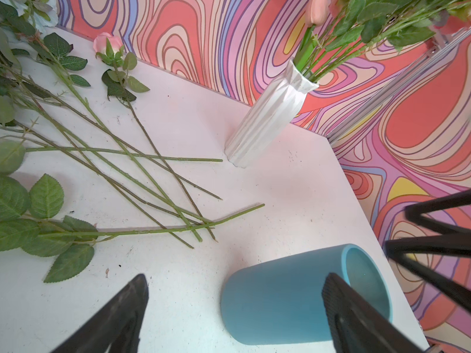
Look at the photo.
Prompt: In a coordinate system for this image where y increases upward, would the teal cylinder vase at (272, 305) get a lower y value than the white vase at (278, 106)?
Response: yes

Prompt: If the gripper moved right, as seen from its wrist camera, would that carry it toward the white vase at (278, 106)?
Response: yes

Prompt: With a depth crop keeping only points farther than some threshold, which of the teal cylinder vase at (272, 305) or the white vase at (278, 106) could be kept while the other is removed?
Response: the white vase

